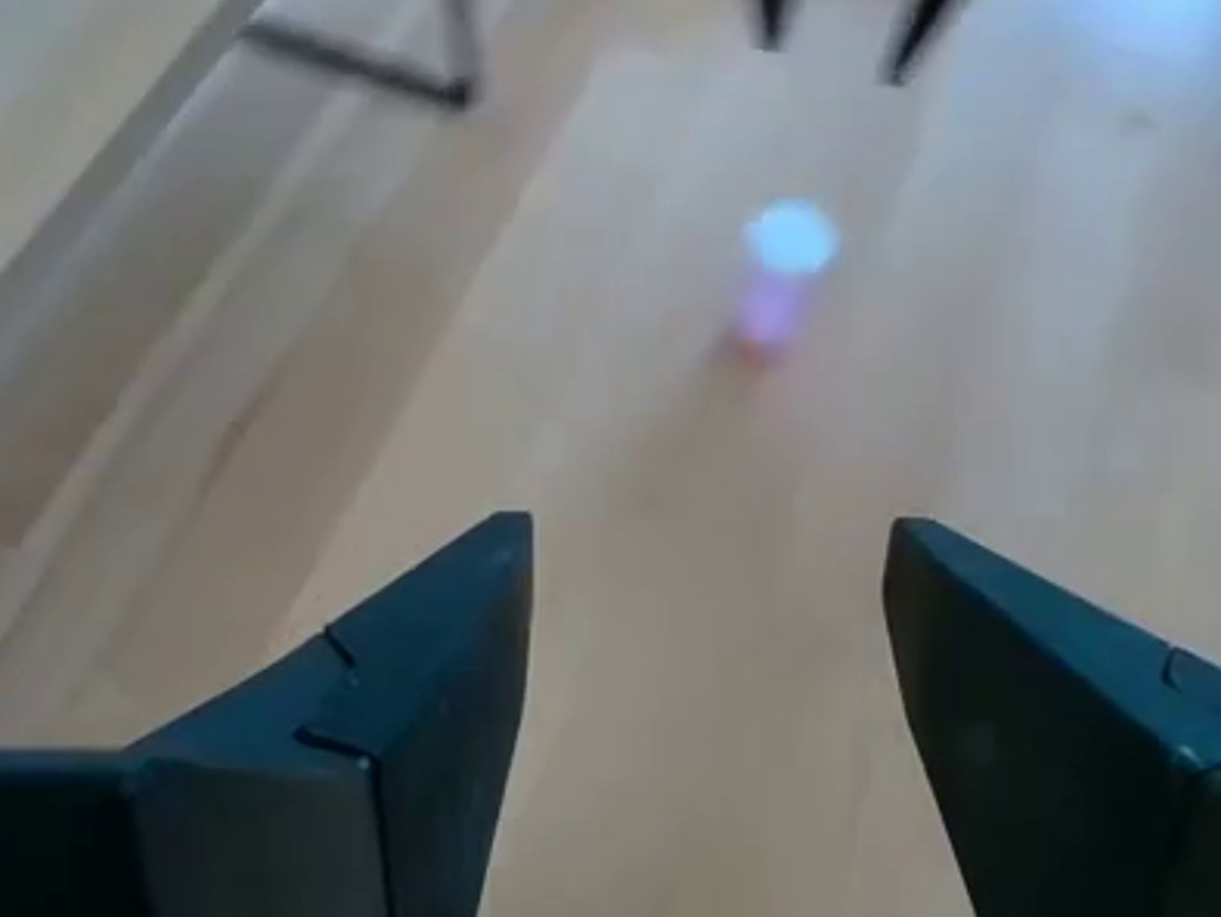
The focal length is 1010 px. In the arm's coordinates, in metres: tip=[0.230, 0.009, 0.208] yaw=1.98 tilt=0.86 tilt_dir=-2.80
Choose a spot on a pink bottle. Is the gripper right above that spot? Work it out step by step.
Pink bottle: pixel (785, 277)
Going straight down, the gripper lands at: (602, 815)
Error right in the picture: about 0.057 m
Error up in the picture: about 0.162 m
Picture right, in the arm's axes = (cos(yaw), sin(yaw)) = (cos(1.98), sin(1.98)) = (-0.398, 0.917)
Picture up, in the arm's axes = (-sin(yaw), cos(yaw)) = (-0.917, -0.398)
Move = error right * picture right + error up * picture up = 0.057 * (-0.398, 0.917) + 0.162 * (-0.917, -0.398) = (-0.171, -0.012) m
New position = tip + move = (0.230, 0.009) + (-0.171, -0.012) = (0.059, -0.003) m
Distance to move = sqrt((-0.171)^2 + (-0.012)^2) = 0.171 m
Lined up (within 0.02 m)? 0.171 >= 0.02, so no
